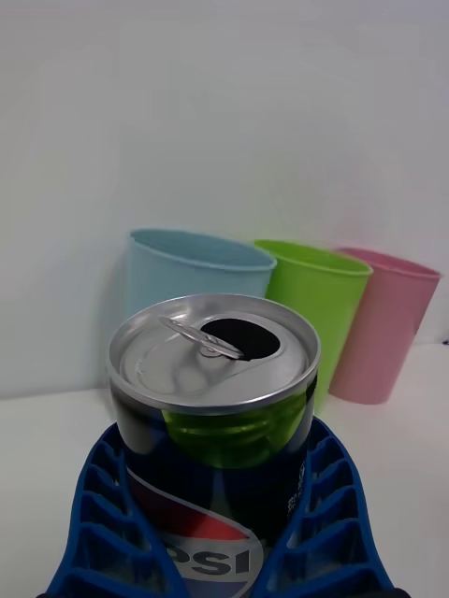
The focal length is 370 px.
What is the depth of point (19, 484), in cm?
33.5
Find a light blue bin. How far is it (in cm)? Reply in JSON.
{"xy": [154, 264], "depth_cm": 34.2}
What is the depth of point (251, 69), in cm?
44.4
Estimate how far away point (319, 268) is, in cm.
42.2
